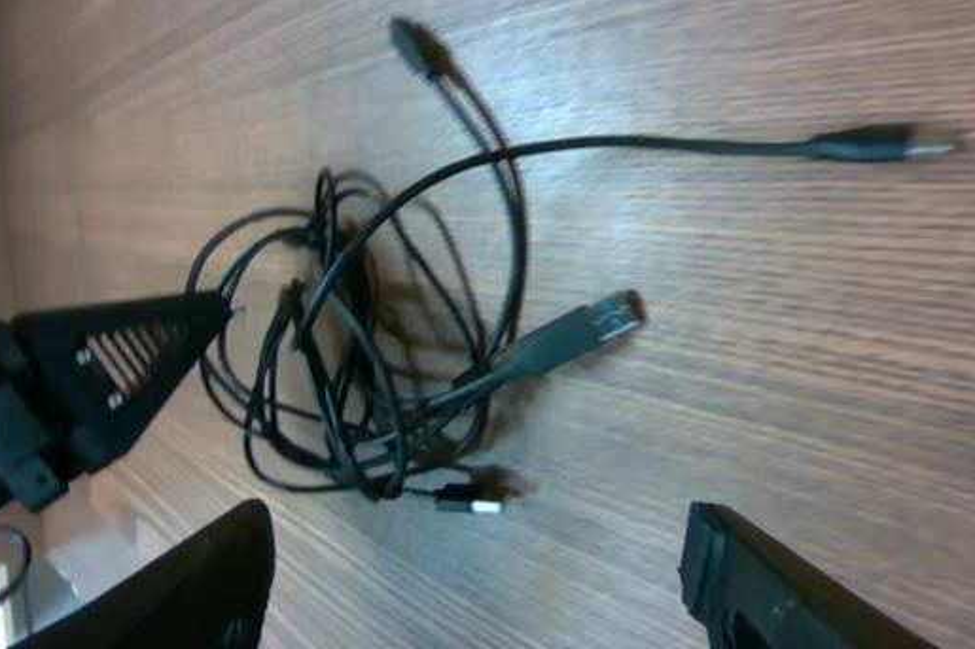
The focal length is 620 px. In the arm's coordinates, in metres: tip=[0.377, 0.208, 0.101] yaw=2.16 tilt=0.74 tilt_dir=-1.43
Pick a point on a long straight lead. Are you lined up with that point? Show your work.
Long straight lead: at (873, 148)
Going straight down, the gripper lands at: (729, 389)
Gap right in the picture ~ 0.032 m
Gap up in the picture ~ 0.066 m
Picture right, in the arm's axes = (cos(yaw), sin(yaw)) = (cos(2.16), sin(2.16)) = (-0.556, 0.831)
Picture up, in the arm's axes = (-sin(yaw), cos(yaw)) = (-0.831, -0.556)
Move = gap right * picture right + gap up * picture up = 0.032 * (-0.556, 0.831) + 0.066 * (-0.831, -0.556) = (-0.073, -0.010) m
Target = tip + move = (0.377, 0.208) + (-0.073, -0.010) = (0.304, 0.198) m
Distance to move = sqrt((-0.073)**2 + (-0.010)**2) = 0.074 m
Lined up (within 0.02 m)? 0.074 >= 0.02, so no
